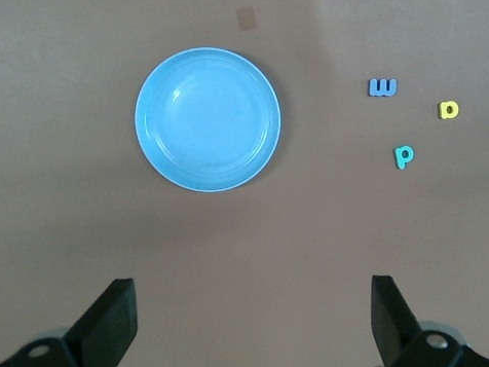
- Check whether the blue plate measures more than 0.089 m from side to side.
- yes
